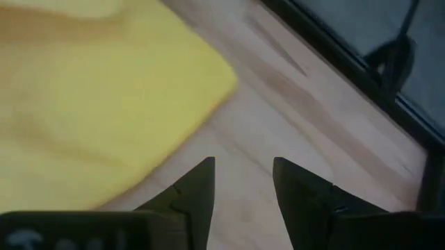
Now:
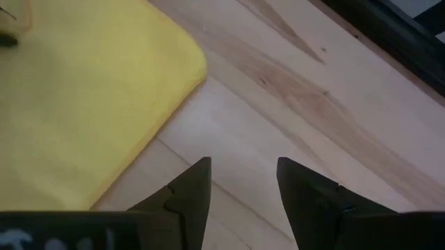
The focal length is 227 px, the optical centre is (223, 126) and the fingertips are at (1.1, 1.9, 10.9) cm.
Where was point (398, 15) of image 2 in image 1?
[351, 53]
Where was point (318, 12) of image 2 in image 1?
[301, 44]
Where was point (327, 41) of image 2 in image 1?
[309, 63]
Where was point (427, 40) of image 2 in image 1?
[370, 71]
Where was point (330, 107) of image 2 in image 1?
[314, 104]
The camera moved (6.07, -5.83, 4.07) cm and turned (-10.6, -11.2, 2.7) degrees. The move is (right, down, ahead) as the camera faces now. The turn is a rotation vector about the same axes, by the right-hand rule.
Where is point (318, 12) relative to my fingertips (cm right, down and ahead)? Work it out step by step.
In image 1: (301, 44)
Lens distortion: small
With the camera's turn undone = (301, 44) rotated by (10.6, 11.2, -2.7) degrees = (360, -25)
Disparity in x = 360 - 318 = 42 px
Pixels from centre = 360 - 223 = 137 px
Depth = (focal length * move right - pixels from centre * move ahead) / disparity = (227 * 6.07 - 137 * 4.07) / 42 = (1377.89 - 557.59) / 42 = 820.3 / 42 = 19.5 cm
Right of the camera: about 8.3 cm
Down from the camera: about -9.9 cm
From the fingertips = (right, down, depth) - fingertips = (8.3, -9.9, 19.5) - (1.1, 1.9, 10.9) = (7.2, -11.8, 8.6) cm
Between the fingers? no
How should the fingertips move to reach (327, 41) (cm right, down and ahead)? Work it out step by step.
In image 1: (309, 63)
Lens distortion: small
With the camera's turn undone = (309, 63) rotated by (10.6, 11.2, -2.7) degrees = (370, -1)
Disparity in x = 370 - 327 = 43 px
Pixels from centre = 370 - 223 = 147 px
Depth = (focal length * move right - pixels from centre * move ahead) / disparity = (227 * 6.07 - 147 * 4.07) / 43 = (1377.89 - 598.29) / 43 = 779.6 / 43 = 18.1 cm
Right of the camera = (x - centre x) * depth / focal length = (327 - 223) * 18.1 / 227 = 8.3 cm
Down from the camera = (y - centre y) * depth / focal length = (41 - 126) * 18.1 / 227 = -6.8 cm
From the fingertips = (right, down, depth) - fingertips = (8.3, -6.8, 18.1) - (1.1, 1.9, 10.9) = (7.2, -8.7, 7.2) cm
Between the fingers? no
